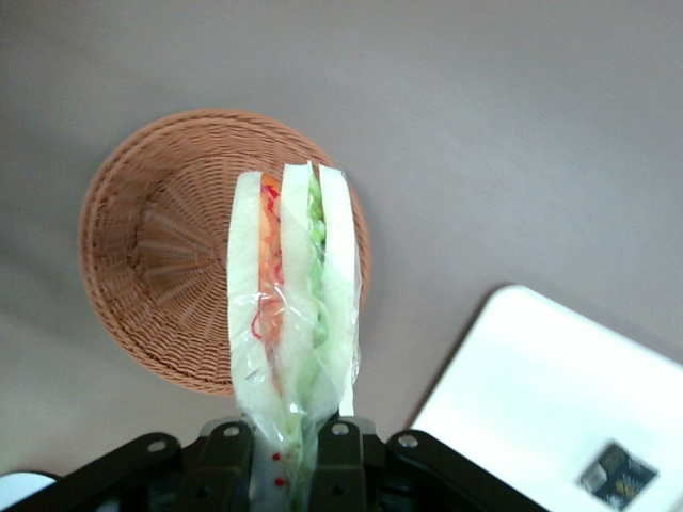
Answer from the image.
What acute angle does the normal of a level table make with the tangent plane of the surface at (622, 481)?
About 86°.

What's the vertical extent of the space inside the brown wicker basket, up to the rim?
About 4.5cm.

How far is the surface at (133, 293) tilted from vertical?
About 33°.

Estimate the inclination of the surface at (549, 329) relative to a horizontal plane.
About 0°.

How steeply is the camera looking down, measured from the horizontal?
About 78°.

